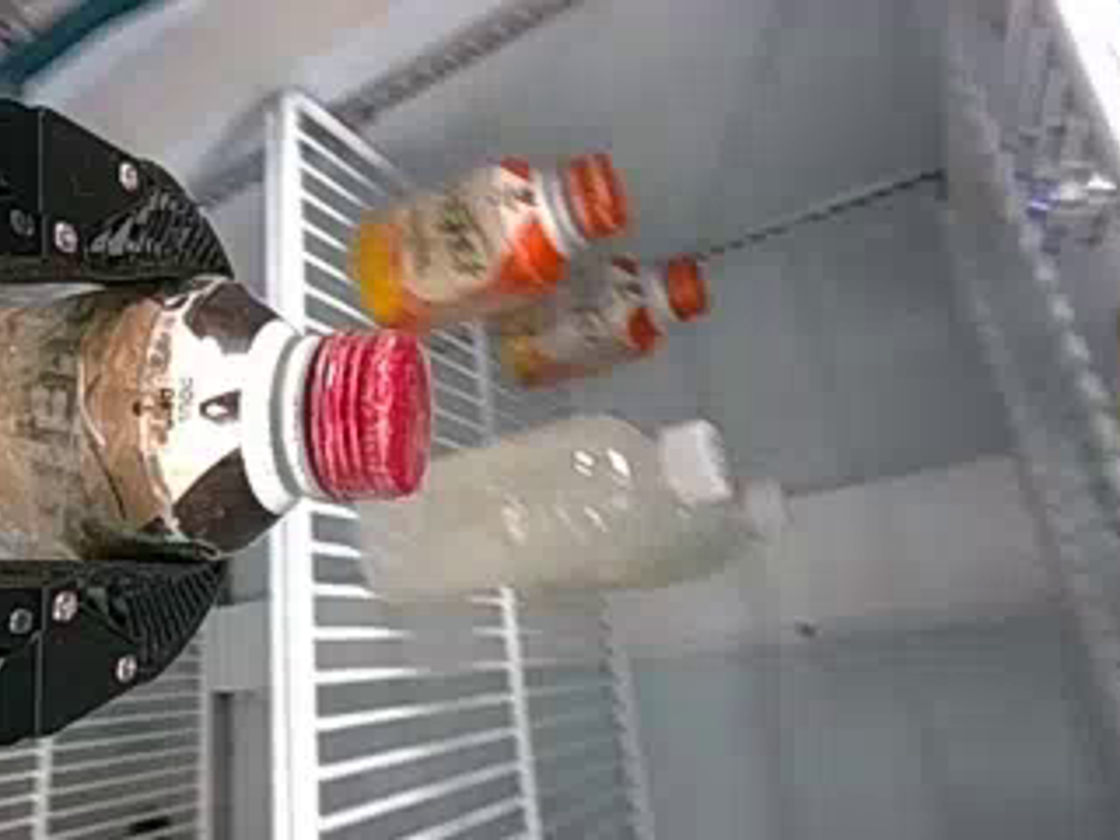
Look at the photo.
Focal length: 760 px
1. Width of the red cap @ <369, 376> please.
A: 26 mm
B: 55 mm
A
